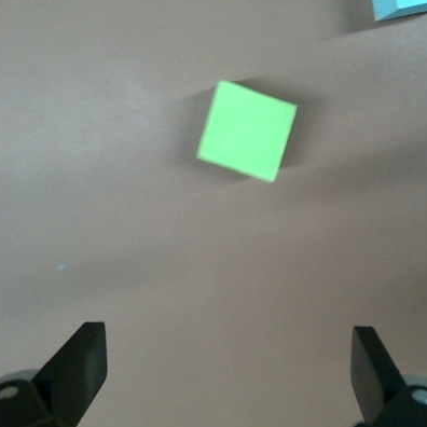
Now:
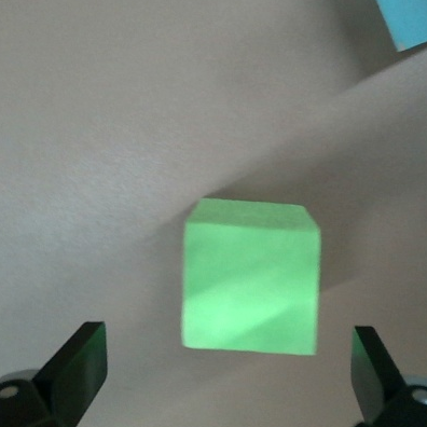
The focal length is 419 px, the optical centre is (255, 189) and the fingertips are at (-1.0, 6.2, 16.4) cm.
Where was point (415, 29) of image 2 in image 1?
[385, 6]
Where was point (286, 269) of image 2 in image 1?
[271, 123]
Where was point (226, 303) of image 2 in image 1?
[231, 135]
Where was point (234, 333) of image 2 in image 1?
[230, 155]
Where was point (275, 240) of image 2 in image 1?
[269, 104]
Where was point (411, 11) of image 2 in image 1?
out of view
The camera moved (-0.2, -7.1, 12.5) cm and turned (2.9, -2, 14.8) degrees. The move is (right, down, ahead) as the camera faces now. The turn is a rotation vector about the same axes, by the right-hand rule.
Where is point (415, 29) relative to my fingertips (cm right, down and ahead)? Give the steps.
In image 1: (385, 6)
Lens distortion: small
Without the rotation = (385, 6) rotated by (-2.9, 2, -14.8) degrees = (350, 1)
Shift in x = 350 − 415 = -65 px
Pixels from centre = 350 − 255 = 95 px
Depth = (focal length × move right − pixels from centre × move ahead) / shift = (419 × (-0.2) − 95 × 12.5) / (-65) = (-83.8 − 1187.5) / (-65) = -1271.3 / (-65) = 19.6 cm
Right of the camera = (x − centre x) × depth / focal length = (415 − 255) × 19.6 / 419 = 7.5 cm
Down from the camera = (y − centre y) × depth / focal length = (29 − 189) × 19.6 / 419 = -7.5 cm
From the fingertips = (right, down, depth) − fingertips = (7.5, -7.5, 19.6) − (-1.0, 6.2, 16.4) = (8.5, -13.7, 3.2) cm
Between the fingers? no
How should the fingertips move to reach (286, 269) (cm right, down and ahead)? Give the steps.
In image 1: (271, 123)
Lens distortion: small
Without the rotation = (271, 123) rotated by (-2.9, 2, -14.8) degrees = (271, 141)
Shift in y = 141 − 269 = -128 px
Pixels from centre = 141 − 189 = -48 px
Depth = (focal length × move down − pixels from centre × move ahead) / shift = (419 × (-7.1) − (-48) × 12.5) / (-128) = (-2974.9 − (-600)) / (-128) = -2374.9 / (-128) = 18.6 cm
Right of the camera = (x − centre x) × depth / focal length = (286 − 255) × 18.6 / 419 = 1.4 cm
Down from the camera = (y − centre y) × depth / focal length = (269 − 189) × 18.6 / 419 = 3.6 cm
From the fingertips = (right, down, depth) − fingertips = (1.4, 3.6, 18.6) − (-1.0, 6.2, 16.4) = (2.4, -2.6, 2.2) cm
Between the fingers? no
